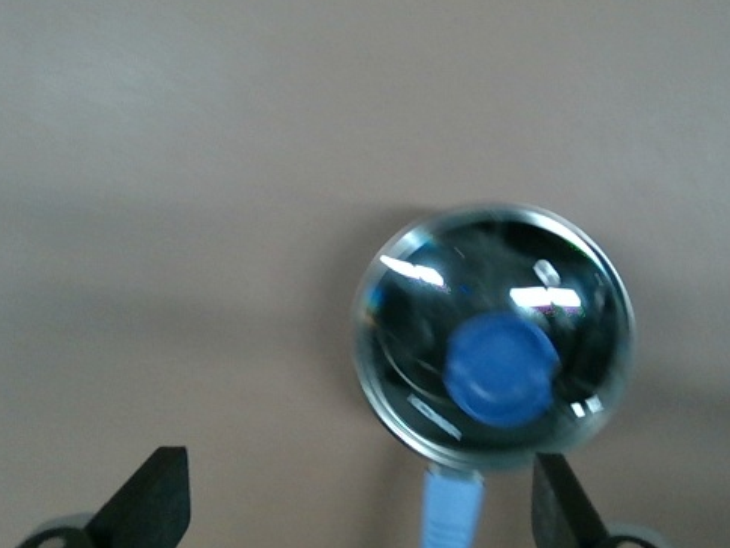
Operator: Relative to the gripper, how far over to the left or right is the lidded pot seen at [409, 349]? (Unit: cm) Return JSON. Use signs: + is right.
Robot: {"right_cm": 1.7}
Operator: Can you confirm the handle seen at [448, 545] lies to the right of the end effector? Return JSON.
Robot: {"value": true}
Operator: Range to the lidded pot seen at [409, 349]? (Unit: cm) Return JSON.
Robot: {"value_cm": 38.0}
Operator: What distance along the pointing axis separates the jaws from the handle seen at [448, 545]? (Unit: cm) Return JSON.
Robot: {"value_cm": 20.5}
